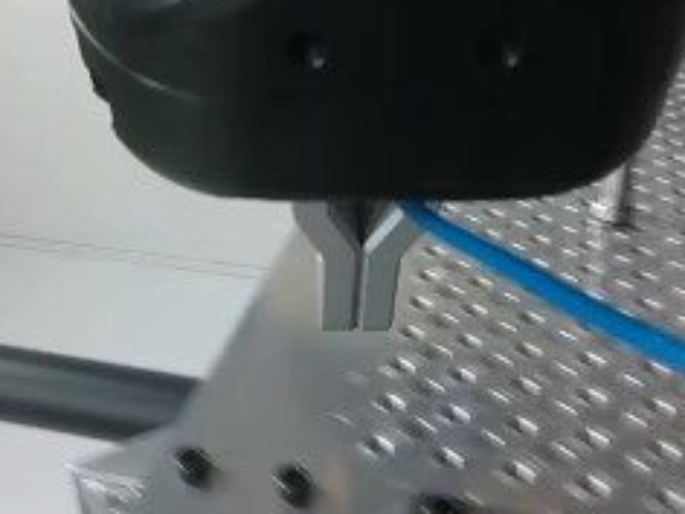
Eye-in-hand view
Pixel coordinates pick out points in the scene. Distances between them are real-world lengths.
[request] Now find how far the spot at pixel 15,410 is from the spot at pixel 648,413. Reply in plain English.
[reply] About 229 mm.
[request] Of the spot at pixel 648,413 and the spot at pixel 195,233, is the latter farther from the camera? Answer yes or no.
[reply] Yes
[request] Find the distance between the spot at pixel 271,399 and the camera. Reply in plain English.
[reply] 281 mm.
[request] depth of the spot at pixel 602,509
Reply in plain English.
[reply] Looks like 242 mm.
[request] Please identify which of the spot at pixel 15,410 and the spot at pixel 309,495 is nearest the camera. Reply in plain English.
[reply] The spot at pixel 309,495 sits closer.
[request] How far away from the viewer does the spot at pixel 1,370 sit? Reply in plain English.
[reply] It's 339 mm away.
